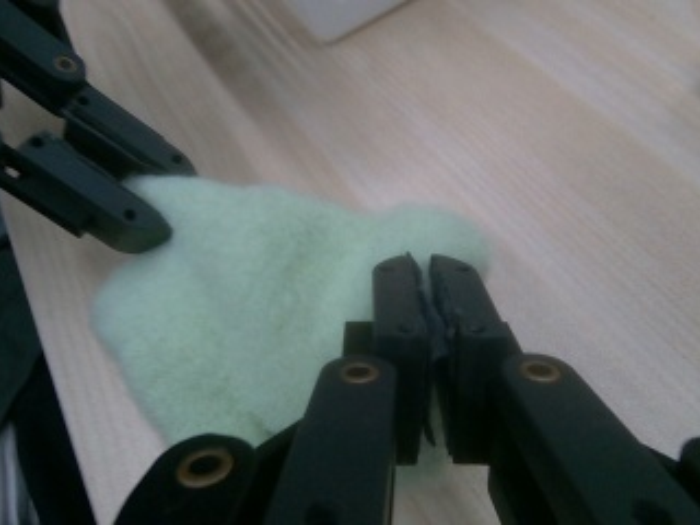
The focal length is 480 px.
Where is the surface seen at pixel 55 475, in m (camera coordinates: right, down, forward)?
(-0.134, 0.097, 0.222)

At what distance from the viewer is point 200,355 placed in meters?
0.117

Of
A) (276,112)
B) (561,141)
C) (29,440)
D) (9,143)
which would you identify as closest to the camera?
(561,141)

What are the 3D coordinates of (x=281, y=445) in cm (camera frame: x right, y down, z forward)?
(-0.9, 2.3, 6.1)

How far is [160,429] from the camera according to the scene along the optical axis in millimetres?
122

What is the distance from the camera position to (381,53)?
18.6 centimetres

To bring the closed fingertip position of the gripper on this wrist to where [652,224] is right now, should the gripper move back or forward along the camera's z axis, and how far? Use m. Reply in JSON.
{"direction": "forward", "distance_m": 0.023}

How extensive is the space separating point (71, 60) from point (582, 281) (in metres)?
0.162

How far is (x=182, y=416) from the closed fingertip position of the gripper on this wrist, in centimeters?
6.1

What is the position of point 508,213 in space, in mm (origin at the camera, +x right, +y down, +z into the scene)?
(49, -15, 145)

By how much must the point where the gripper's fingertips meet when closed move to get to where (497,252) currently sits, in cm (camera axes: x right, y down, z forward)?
(2.9, -0.9, 2.8)

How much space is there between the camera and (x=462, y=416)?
0.073 metres

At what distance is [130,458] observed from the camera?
5.30 inches

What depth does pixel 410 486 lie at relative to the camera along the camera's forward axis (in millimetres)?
112

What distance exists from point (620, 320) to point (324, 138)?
0.113m

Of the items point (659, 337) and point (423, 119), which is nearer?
point (659, 337)

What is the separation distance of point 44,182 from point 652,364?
0.540 feet

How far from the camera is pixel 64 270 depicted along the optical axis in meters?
0.169

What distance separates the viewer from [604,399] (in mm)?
117

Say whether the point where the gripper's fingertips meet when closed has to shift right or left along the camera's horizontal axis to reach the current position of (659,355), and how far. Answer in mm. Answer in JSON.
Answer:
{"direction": "right", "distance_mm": 66}

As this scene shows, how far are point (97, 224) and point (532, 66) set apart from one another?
153 millimetres

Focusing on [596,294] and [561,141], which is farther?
[561,141]

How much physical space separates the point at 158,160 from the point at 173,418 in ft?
0.255

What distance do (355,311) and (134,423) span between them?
0.261 feet

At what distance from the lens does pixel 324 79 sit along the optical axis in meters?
0.186

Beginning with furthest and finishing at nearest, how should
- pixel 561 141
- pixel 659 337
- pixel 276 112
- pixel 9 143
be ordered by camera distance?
pixel 9 143, pixel 276 112, pixel 561 141, pixel 659 337

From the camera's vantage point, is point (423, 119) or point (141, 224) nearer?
point (141, 224)
